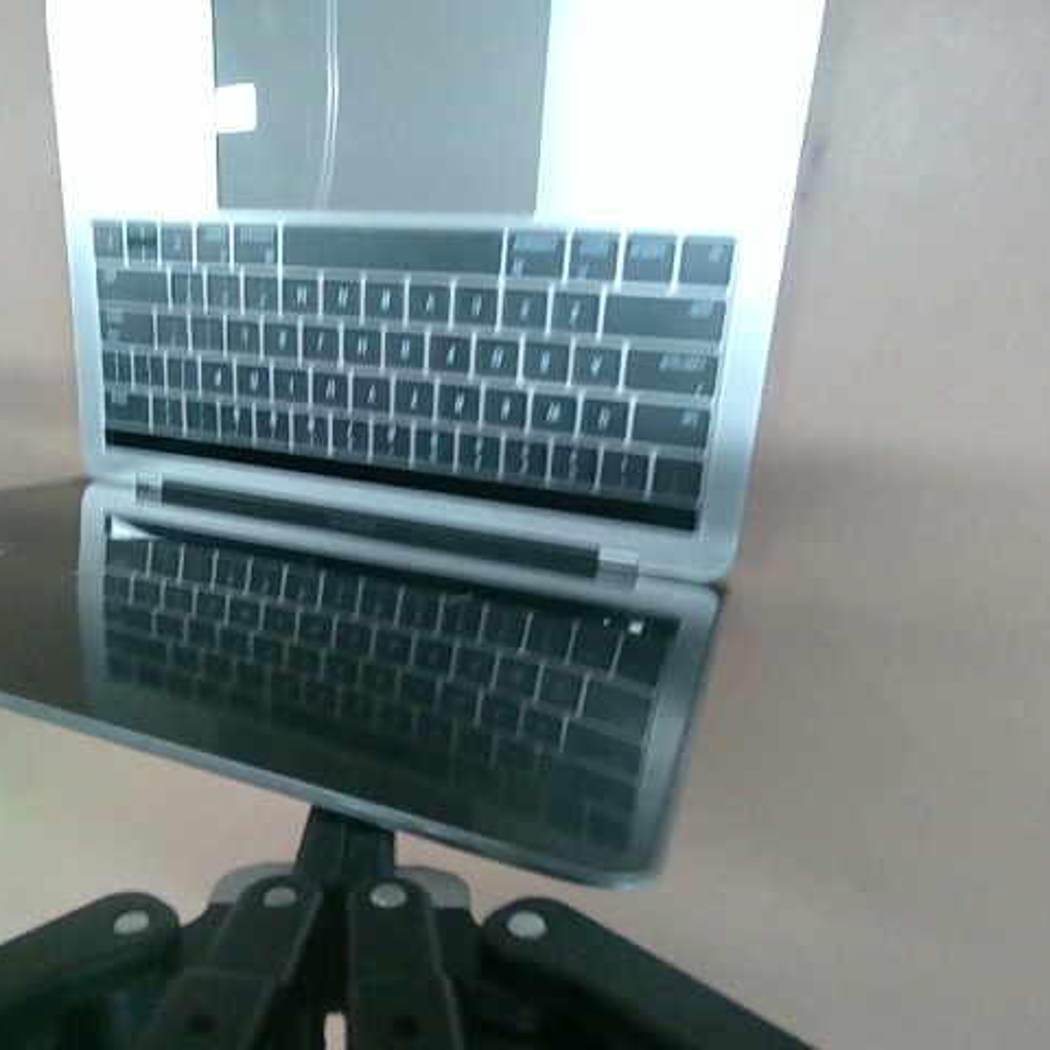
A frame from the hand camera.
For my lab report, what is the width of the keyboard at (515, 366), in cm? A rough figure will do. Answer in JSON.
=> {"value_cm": 10}
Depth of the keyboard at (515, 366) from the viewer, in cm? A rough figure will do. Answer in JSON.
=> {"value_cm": 31}
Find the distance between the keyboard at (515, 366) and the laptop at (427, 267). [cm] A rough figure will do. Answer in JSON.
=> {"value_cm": 5}
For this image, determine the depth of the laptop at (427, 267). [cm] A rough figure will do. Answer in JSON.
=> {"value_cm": 32}
